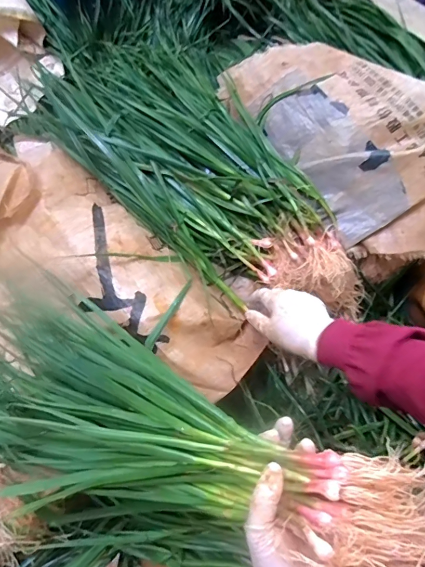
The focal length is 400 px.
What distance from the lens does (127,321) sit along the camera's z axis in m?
0.532

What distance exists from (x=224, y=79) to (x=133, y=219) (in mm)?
314

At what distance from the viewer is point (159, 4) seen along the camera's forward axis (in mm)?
779

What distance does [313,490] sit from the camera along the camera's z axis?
1.049 feet

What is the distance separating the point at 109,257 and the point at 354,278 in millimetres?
414

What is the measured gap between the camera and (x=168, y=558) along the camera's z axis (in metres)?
0.537

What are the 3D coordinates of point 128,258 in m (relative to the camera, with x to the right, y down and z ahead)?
(-0.119, -0.036, 0.563)

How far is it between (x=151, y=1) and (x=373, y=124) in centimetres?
49.3

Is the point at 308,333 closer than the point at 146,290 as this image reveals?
Yes

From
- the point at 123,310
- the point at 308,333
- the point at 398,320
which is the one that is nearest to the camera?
the point at 308,333

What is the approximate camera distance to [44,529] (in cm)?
49.5

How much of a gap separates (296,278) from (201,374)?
0.210 m

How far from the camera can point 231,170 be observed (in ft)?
2.029

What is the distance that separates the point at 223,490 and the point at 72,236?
1.266ft

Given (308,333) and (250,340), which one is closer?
(308,333)

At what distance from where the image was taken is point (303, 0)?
790 millimetres

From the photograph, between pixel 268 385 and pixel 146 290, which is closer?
pixel 146 290

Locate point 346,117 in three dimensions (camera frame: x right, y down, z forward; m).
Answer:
(0.212, -0.262, 0.633)

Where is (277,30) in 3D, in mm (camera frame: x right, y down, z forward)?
(125, -485, 767)

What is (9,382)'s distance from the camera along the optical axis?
53.6 centimetres

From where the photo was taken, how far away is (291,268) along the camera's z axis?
60.8 cm

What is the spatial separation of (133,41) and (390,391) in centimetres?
75.5

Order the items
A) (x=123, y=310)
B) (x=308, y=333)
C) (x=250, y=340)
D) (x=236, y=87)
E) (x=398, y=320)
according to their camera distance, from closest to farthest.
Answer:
(x=308, y=333)
(x=123, y=310)
(x=250, y=340)
(x=236, y=87)
(x=398, y=320)
